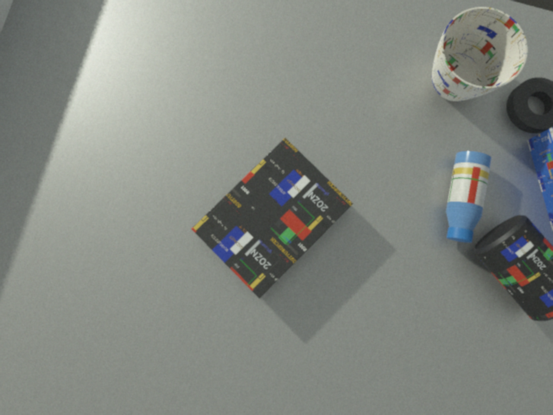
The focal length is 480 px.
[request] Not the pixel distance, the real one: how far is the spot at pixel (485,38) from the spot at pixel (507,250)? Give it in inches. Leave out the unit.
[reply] 10.6
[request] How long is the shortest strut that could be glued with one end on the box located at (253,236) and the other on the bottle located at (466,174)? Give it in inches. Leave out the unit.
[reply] 4.8
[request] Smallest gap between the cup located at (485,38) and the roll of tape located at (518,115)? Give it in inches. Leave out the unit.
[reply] 1.4
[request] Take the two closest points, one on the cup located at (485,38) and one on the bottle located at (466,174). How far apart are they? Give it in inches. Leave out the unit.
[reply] 2.6
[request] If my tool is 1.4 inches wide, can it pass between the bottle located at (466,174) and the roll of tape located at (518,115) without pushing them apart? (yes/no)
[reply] Yes
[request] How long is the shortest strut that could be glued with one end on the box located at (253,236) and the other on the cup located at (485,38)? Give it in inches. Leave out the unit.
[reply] 7.3
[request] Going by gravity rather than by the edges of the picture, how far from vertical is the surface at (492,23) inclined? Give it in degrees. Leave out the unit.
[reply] 8
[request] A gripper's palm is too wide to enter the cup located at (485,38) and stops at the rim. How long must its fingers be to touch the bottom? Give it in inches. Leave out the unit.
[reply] 3.3
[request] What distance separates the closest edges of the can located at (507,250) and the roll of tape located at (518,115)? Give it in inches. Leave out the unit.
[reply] 4.8
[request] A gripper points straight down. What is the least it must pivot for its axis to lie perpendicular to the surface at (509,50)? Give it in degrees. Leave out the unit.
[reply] 81
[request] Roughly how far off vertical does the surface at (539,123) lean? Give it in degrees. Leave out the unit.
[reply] 90
